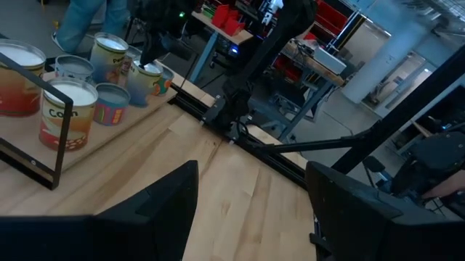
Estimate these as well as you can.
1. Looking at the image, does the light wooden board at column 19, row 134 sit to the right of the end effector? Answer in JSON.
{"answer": false}
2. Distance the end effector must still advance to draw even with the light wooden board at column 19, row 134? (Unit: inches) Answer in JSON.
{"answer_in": 9.5}
